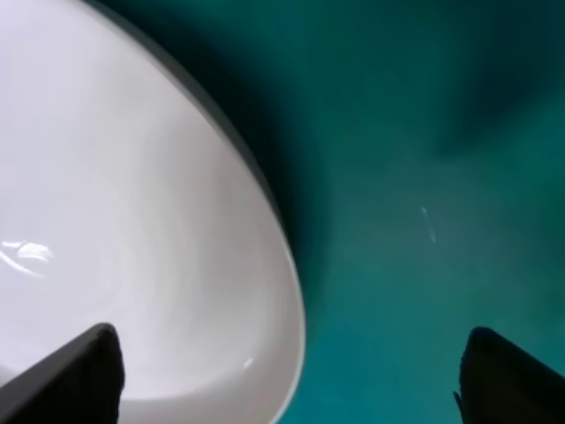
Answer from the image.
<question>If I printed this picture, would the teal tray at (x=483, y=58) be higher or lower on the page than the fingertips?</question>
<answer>higher</answer>
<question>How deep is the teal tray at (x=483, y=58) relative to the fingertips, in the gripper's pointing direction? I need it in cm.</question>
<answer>3.7</answer>
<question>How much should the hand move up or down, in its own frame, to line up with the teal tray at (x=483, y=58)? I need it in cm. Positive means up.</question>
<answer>4.7</answer>
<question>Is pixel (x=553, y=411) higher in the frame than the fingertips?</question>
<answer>no</answer>
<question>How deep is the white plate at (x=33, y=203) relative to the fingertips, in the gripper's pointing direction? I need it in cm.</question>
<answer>5.8</answer>
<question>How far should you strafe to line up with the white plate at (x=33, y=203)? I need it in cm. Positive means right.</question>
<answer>-7.5</answer>
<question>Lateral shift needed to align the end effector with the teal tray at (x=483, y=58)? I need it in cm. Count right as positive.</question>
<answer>4.2</answer>
